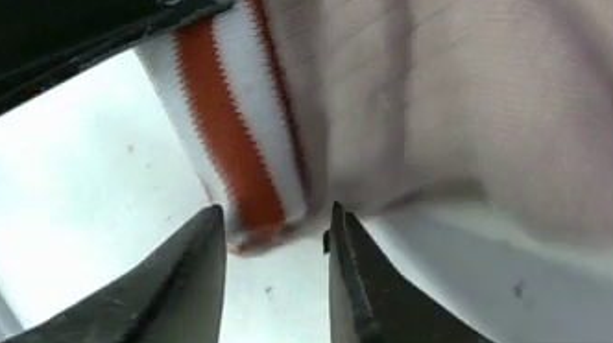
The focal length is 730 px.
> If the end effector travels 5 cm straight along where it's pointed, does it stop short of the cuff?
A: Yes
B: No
B
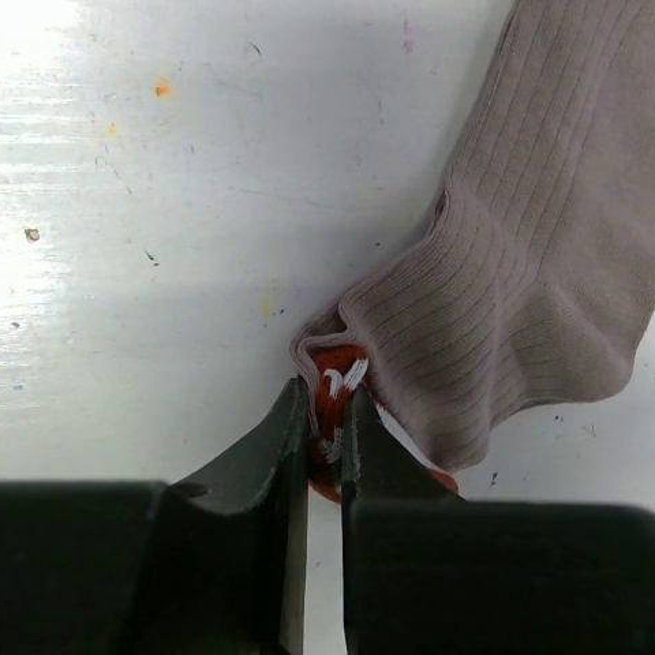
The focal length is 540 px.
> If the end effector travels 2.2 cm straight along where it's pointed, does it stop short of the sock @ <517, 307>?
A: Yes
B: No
A
